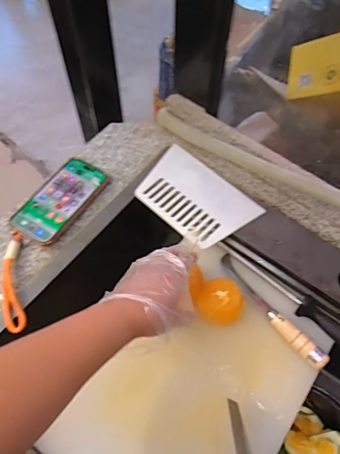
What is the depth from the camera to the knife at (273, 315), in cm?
55.7
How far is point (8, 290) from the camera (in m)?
0.497
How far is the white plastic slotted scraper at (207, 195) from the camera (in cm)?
58.9
